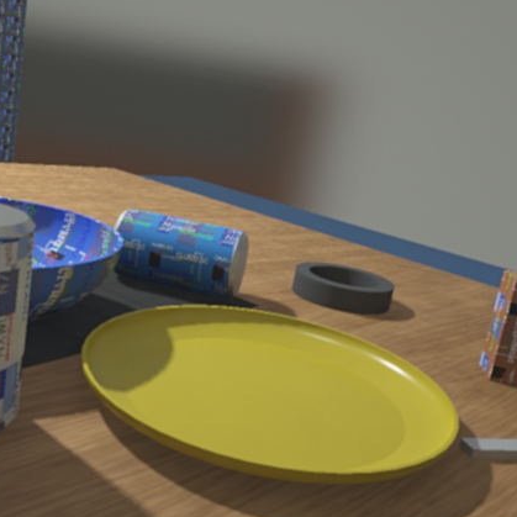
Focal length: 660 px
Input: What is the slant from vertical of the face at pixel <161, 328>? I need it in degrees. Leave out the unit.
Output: 67
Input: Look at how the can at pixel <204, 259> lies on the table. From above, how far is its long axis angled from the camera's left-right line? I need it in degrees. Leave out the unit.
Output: 10
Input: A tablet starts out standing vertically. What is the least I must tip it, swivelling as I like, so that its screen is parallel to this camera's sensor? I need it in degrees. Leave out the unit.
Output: 13
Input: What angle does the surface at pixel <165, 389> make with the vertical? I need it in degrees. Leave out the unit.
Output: 90
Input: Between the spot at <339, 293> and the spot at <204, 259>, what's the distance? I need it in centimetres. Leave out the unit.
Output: 14.6
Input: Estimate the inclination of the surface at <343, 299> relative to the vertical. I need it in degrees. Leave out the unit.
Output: 0
